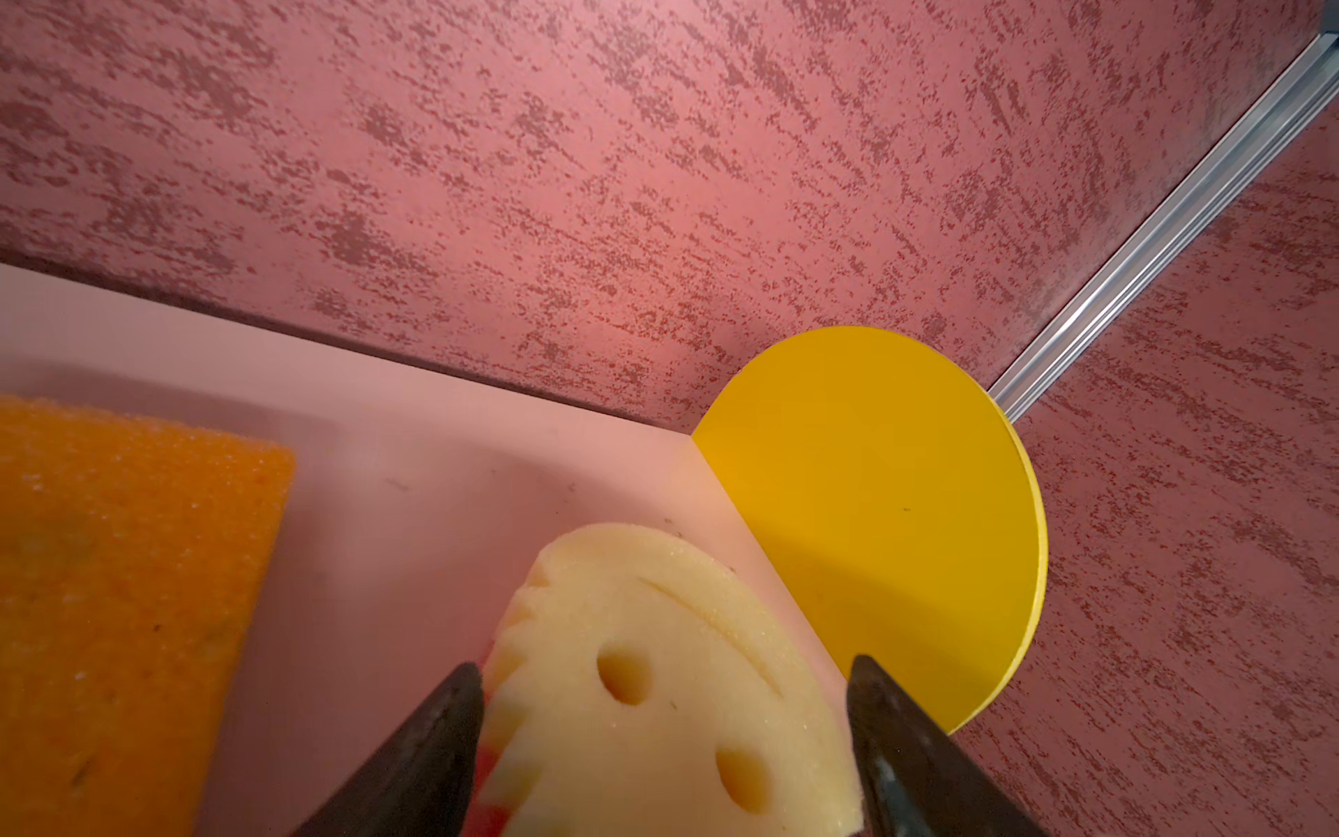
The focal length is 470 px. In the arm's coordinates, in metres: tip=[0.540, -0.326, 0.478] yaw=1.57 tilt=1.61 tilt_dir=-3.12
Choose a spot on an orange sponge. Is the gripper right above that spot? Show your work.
Orange sponge: at (141, 507)
Where the gripper would land: (546, 823)
Error right in the picture ≈ -0.107 m
Error up in the picture ≈ 0.016 m
Picture right, in the arm's axes = (cos(yaw), sin(yaw)) = (cos(1.57), sin(1.57)) = (0.001, 1.000)
Picture up, in the arm's axes = (-sin(yaw), cos(yaw)) = (-1.000, 0.001)
Move = error right * picture right + error up * picture up = -0.107 * (0.001, 1.000) + 0.016 * (-1.000, 0.001) = (-0.016, -0.107) m
Target = tip + move = (0.540, -0.326) + (-0.016, -0.107) = (0.524, -0.433) m
Distance to move = sqrt((-0.016)^2 + (-0.107)^2) = 0.108 m
Lined up (within 0.02 m)? 0.108 >= 0.02, so no
